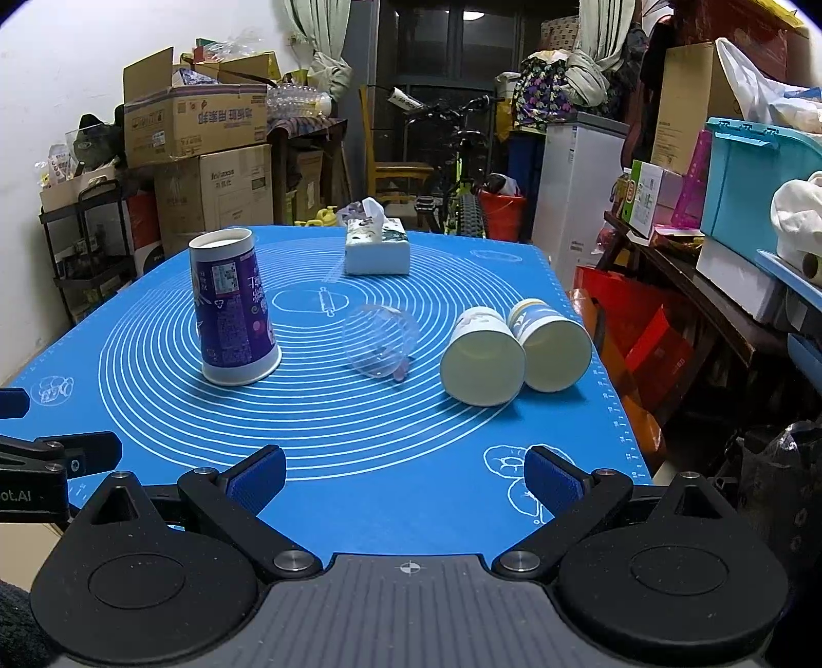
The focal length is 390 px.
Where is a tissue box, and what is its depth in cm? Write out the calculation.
Location: (372, 251)
Opposite edges: (345, 246), (409, 246)
Span in pixels = 409 - 345 = 64 px
Actual span ≈ 8.9 cm
Distance from the camera = focal length × actual span / span in pixels = 390 × 8.9 / 64 = 54.2 cm
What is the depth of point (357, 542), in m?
0.207
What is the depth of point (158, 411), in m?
0.285
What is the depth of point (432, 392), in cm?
32.9
